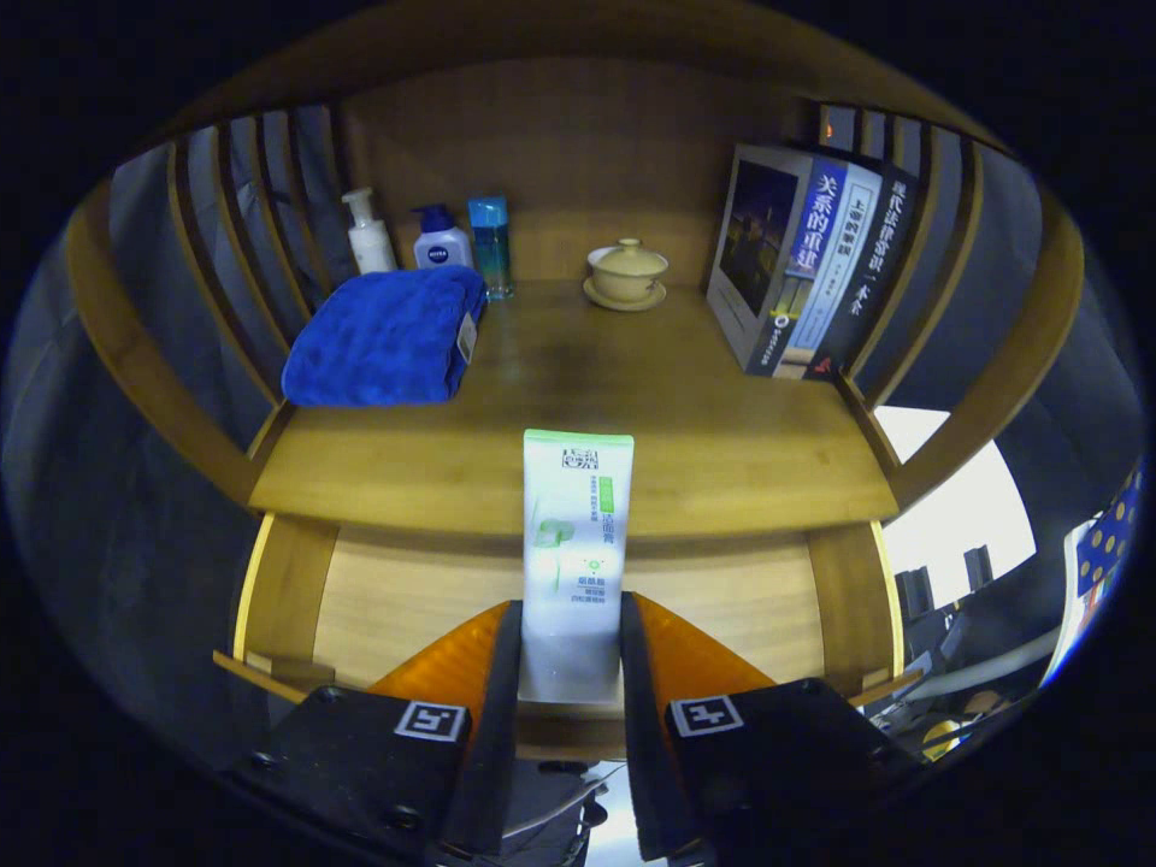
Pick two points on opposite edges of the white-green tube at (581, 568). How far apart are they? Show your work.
Actual size ≈ 3.4 cm
Edges: (524, 566), (623, 571)
Size in the image = sqrt((623 - 524)^2 + (571 - 566)^2) = 99 px
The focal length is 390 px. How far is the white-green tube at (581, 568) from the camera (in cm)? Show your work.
Distance from the camera = focal length * actual size / size in the image = 390 * 3.4 / 99 = 13.4 cm
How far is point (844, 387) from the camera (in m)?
0.34
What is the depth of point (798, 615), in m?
0.33
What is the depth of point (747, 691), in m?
0.06
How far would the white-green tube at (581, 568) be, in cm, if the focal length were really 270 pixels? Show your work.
Distance from the camera = focal length * actual size / size in the image = 270 * 3.4 / 99 = 9.3 cm
